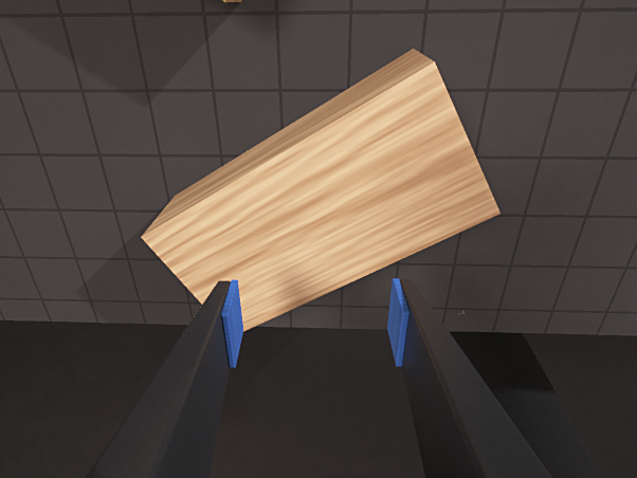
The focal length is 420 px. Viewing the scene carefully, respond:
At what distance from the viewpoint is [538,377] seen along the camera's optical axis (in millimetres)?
408

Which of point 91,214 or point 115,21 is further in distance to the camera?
point 91,214

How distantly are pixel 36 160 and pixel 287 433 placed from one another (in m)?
1.352

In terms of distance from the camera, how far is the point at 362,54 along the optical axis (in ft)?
0.481

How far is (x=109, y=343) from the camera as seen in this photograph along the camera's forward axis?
1180 millimetres

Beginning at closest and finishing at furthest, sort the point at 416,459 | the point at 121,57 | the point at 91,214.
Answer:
the point at 121,57
the point at 91,214
the point at 416,459

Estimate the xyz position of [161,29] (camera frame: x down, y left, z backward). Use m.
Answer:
(-0.072, 0.054, -0.145)

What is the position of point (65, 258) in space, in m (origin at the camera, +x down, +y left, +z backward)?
(0.009, 0.118, -0.193)

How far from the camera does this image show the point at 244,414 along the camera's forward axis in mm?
1310

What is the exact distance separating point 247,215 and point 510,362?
1.239 ft

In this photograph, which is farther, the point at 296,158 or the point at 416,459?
the point at 416,459

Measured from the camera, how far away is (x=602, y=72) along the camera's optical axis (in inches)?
5.79

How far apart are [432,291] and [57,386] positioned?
144.8 cm

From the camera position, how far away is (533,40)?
0.469ft

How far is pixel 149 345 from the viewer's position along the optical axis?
3.866ft

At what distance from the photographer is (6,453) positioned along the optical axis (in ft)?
4.798

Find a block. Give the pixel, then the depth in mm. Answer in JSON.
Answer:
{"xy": [329, 196], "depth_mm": 135}

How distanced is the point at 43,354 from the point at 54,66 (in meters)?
1.338
